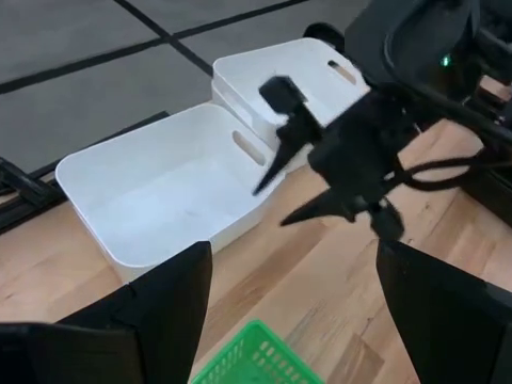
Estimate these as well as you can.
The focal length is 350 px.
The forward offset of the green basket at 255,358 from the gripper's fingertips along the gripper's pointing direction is 5.5 inches.
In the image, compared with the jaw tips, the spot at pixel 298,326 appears lower.
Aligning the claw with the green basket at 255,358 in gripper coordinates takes 0.7 inches to the left and 7.3 inches down.
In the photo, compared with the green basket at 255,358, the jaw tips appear higher.
